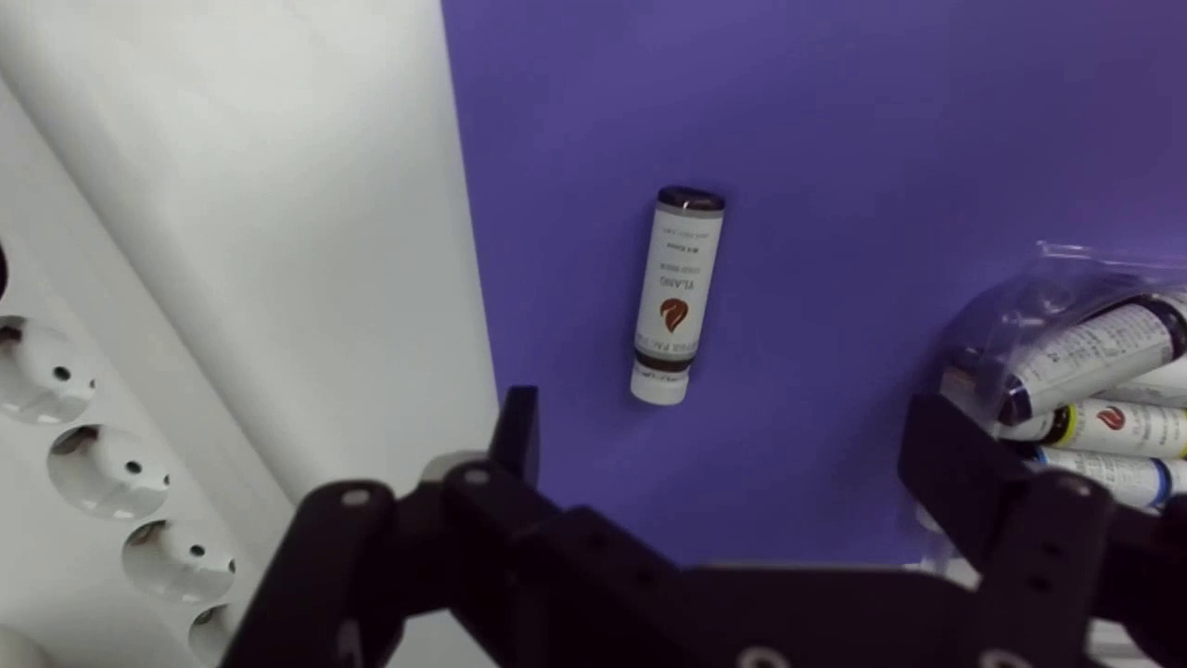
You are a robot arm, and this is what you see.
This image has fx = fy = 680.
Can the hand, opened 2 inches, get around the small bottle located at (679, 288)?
yes
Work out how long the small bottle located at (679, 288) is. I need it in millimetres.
Estimated 82 millimetres.
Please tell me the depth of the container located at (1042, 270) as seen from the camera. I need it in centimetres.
It's roughly 26.8 centimetres from the lens.
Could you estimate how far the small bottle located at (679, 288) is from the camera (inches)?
Maybe 9.4 inches.
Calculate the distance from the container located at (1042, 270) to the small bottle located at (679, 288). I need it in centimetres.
It's about 14.9 centimetres.
